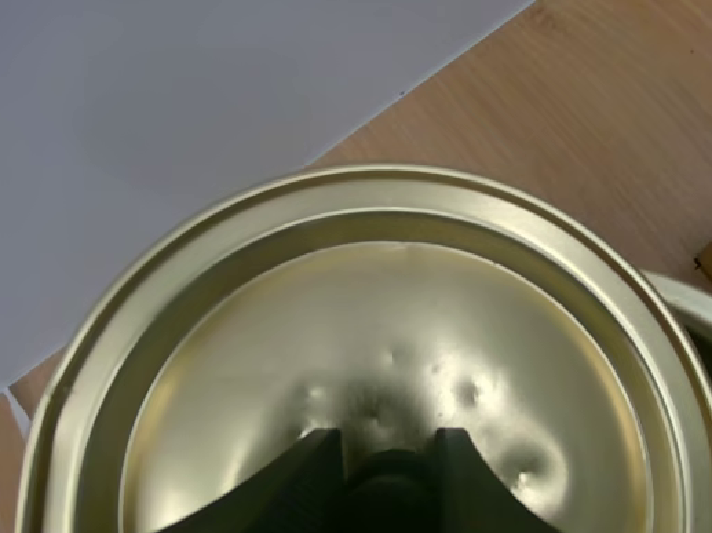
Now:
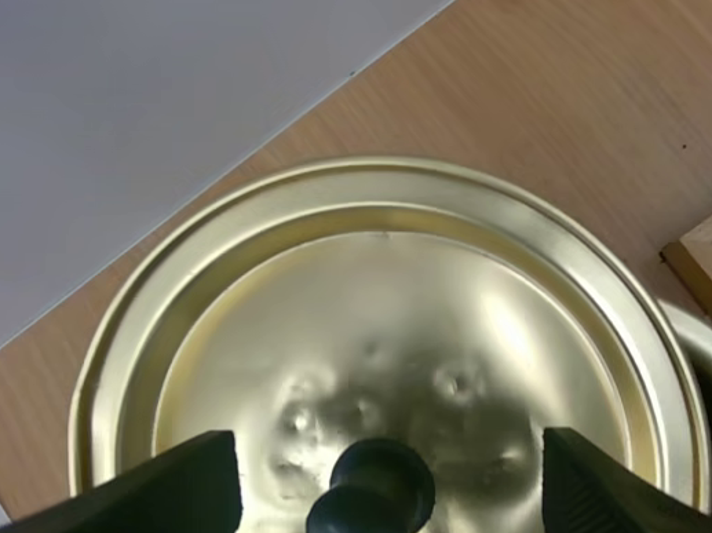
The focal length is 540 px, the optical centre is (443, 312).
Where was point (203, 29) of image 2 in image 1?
[270, 57]
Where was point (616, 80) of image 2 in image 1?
[651, 96]
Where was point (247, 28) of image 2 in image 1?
[309, 55]
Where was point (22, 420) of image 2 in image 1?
hidden
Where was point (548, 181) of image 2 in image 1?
[585, 190]
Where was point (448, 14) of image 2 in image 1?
[492, 39]
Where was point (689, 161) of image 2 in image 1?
out of view
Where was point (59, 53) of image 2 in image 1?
[146, 81]
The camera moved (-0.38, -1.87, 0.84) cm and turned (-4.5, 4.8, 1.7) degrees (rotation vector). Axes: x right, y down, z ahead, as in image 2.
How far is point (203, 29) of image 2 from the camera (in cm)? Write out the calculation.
In image 1: (270, 57)
Lens distortion: small
Without the rotation = (270, 57) rotated by (4.5, -4.8, -1.7) degrees = (201, 0)
Parallax in y = 0 - 29 = -29 px
Pixels from centre = 0 - 312 = -312 px
Depth = (focal length * move down - pixels from centre * move ahead) / parallax = (540 * (-1.87) - (-312) * 0.84) / (-29) = (-1009.8 - (-262.08)) / (-29) = -747.72 / (-29) = 25.8 cm
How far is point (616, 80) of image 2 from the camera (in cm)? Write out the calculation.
In image 1: (651, 96)
Lens distortion: small
Without the rotation = (651, 96) rotated by (4.5, -4.8, -1.7) degrees = (600, 47)
Parallax in y = 47 - 80 = -33 px
Pixels from centre = 47 - 312 = -265 px
Depth = (focal length * move down - pixels from centre * move ahead) / parallax = (540 * (-1.87) - (-265) * 0.84) / (-33) = (-1009.8 - (-222.6)) / (-33) = -787.2 / (-33) = 23.9 cm
